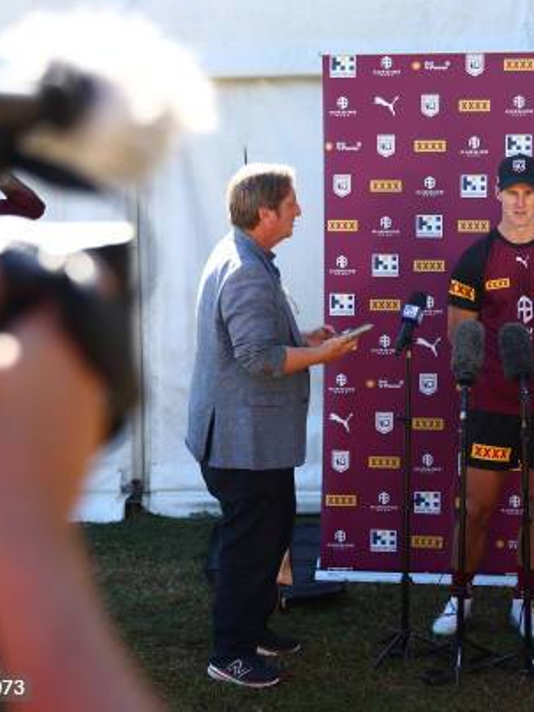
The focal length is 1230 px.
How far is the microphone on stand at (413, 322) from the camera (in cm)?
471.5
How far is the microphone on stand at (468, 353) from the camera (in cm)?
461.3
